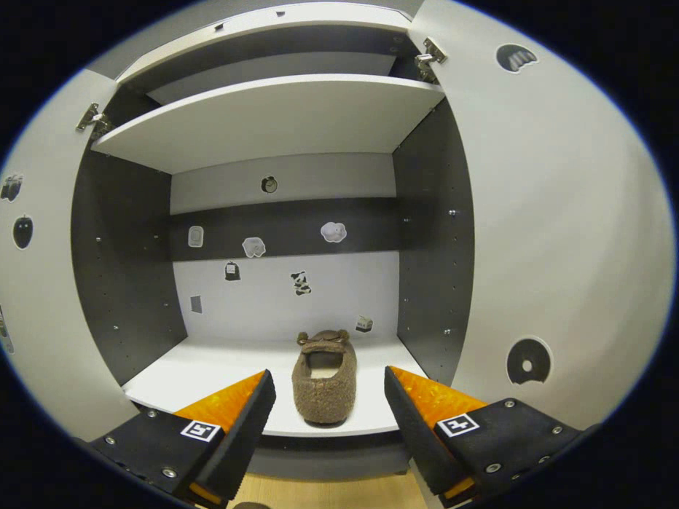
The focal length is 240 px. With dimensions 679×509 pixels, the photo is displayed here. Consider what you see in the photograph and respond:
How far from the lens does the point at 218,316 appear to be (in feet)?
1.569

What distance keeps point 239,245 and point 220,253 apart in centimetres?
5.0

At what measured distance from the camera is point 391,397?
0.117 meters

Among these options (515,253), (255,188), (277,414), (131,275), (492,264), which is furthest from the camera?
(255,188)

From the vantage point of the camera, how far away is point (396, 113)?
0.285 m

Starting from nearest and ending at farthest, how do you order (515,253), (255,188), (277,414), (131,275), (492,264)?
(515,253), (492,264), (277,414), (131,275), (255,188)

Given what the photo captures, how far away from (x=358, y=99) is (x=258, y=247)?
377 mm

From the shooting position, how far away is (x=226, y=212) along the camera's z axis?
0.461 meters

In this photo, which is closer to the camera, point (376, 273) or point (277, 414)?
point (277, 414)

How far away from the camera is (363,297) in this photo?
50.3cm

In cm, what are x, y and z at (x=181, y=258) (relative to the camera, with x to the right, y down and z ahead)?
(-37.3, 0.9, 45.7)

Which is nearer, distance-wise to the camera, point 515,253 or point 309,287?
point 515,253

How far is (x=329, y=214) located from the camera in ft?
1.580

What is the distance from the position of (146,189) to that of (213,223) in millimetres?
184

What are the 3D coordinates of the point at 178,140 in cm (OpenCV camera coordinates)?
(-26.8, -22.5, 27.8)

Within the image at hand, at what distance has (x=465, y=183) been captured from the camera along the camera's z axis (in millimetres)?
222

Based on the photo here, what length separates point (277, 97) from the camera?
0.227 meters

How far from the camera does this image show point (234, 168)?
45.4 cm

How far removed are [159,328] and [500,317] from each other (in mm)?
582

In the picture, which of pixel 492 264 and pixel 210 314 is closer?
pixel 492 264

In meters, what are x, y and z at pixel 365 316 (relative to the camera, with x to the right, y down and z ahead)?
(0.060, 0.158, 0.508)

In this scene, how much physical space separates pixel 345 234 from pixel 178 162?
1.353ft

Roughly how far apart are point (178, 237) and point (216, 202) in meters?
0.136
